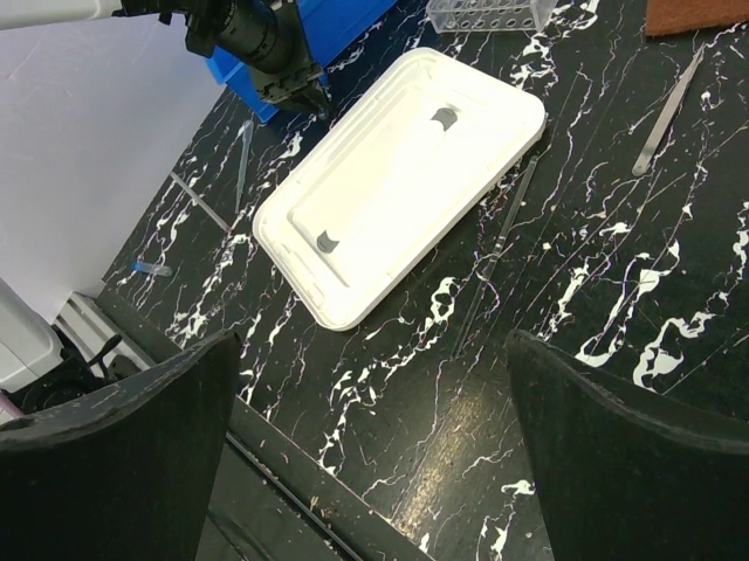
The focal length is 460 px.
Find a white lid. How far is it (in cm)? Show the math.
Location: (438, 129)
Opposite edges: (290, 283), (488, 77)
Size in pixels = sqrt((488 - 290)^2 + (283 - 77)^2) = 286 px
Physical size: about 29.3 cm
Distance from the camera = focal length * physical size / size in pixels = 460 * 29.3 / 286 = 47.1 cm
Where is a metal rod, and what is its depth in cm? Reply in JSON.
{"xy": [469, 320], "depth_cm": 38.8}
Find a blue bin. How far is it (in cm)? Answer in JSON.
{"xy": [334, 22], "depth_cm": 58.9}
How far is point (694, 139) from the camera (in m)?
0.356
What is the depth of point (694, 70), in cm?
37.6
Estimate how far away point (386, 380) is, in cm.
40.4
